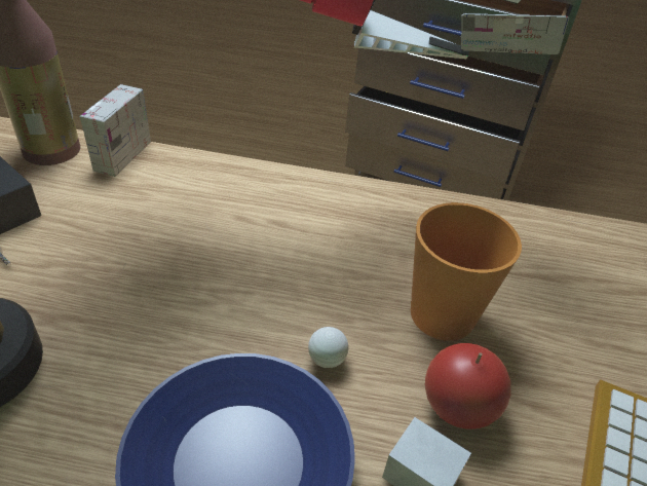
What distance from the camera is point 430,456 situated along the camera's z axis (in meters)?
0.391

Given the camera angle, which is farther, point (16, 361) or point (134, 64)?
point (134, 64)

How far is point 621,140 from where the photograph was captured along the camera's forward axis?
7.811 feet

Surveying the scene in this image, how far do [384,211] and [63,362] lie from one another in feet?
1.178

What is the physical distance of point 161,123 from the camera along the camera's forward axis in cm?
221.4

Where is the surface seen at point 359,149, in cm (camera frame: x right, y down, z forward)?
(11.2, -28.7, 174.3)

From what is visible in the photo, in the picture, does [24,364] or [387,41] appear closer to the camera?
[24,364]

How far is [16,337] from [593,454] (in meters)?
0.445

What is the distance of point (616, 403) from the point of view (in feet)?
1.488

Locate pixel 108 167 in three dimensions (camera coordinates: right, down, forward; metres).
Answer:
(-0.245, -0.085, 0.646)

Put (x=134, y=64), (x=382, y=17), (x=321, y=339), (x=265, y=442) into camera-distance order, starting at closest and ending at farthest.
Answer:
1. (x=265, y=442)
2. (x=321, y=339)
3. (x=382, y=17)
4. (x=134, y=64)

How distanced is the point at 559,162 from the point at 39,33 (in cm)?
203.8

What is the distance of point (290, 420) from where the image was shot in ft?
1.424

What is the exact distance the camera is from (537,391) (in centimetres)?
47.6

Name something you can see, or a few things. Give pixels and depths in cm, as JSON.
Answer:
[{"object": "cup", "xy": [450, 286], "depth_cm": 45.3}, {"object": "block", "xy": [424, 460], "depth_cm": 38.8}, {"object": "card", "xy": [512, 33], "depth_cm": 49.4}, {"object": "ball", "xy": [328, 347], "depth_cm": 45.7}]

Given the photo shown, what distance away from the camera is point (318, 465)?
405 mm

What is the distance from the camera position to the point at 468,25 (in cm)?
49.5

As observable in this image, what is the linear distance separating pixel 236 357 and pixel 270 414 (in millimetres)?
52
